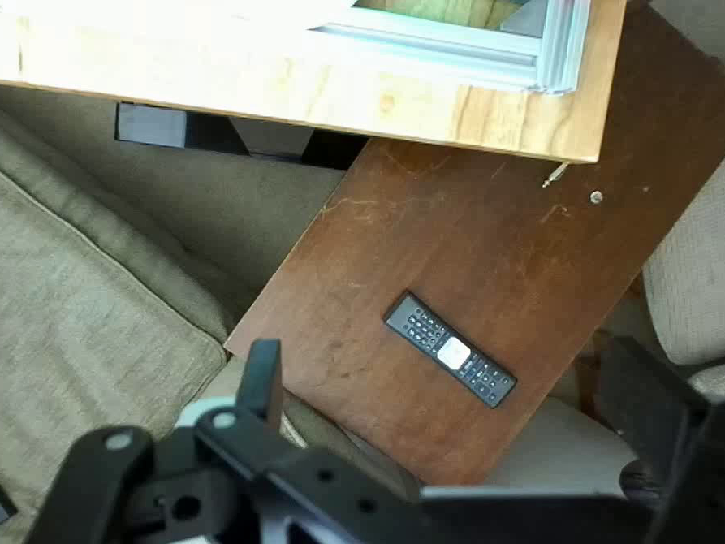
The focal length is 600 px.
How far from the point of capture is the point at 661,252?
101.8 cm

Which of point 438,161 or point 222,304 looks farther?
point 222,304

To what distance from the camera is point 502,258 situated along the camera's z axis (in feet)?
2.53

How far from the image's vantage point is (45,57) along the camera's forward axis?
458 mm

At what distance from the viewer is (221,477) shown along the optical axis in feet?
0.35

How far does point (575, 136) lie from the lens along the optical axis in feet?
1.76

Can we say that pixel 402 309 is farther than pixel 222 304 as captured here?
No

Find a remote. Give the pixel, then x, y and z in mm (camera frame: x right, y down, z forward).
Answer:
[450, 350], at (109, 99, 755)

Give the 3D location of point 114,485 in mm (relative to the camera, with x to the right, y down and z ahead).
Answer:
(-39, 34, 91)

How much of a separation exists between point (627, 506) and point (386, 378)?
0.69 m

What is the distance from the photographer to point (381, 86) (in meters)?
0.50

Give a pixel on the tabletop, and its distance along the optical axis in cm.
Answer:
(498, 231), 76.6 cm

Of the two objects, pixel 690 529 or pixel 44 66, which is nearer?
pixel 690 529

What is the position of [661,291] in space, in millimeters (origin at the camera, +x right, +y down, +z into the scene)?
(507, 33, 1043)

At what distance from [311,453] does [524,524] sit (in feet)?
0.11

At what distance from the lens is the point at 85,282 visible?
32.48 inches

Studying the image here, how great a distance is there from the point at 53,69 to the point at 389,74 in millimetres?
269

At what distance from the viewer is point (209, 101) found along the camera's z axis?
1.570 ft

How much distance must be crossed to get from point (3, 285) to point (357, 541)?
0.89 m
